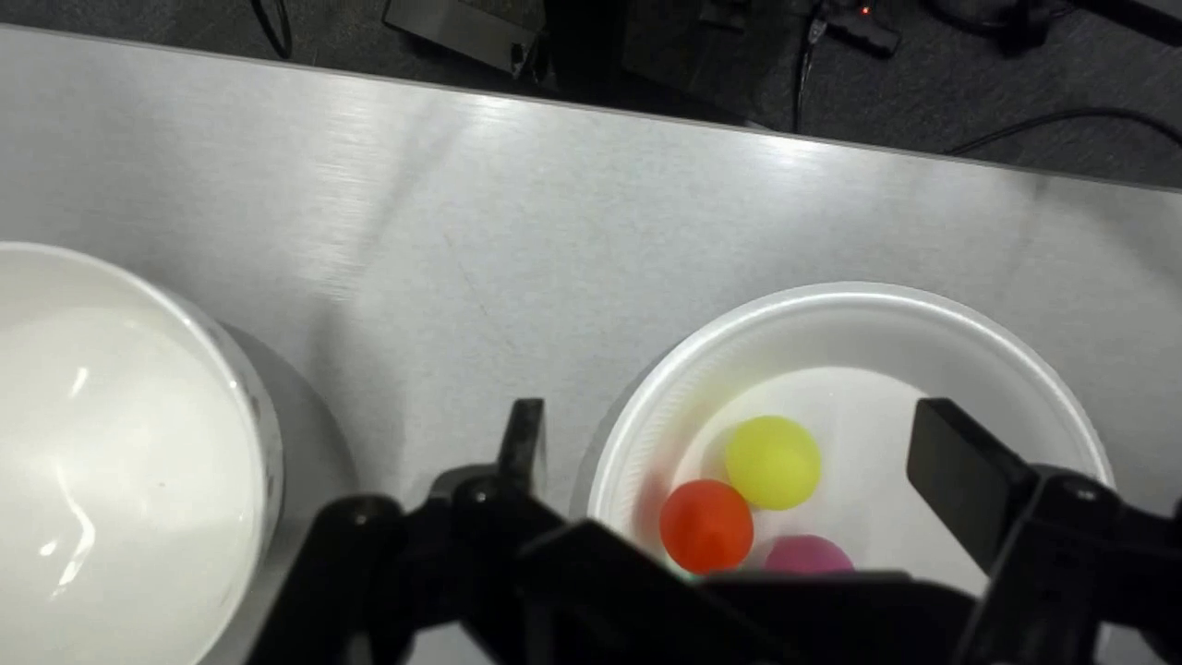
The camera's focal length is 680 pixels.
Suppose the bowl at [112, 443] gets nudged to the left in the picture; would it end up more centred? No
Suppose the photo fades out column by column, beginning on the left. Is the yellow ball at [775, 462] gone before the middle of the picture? No
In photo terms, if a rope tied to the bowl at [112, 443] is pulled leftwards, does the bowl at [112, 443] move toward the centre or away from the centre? Away from the centre
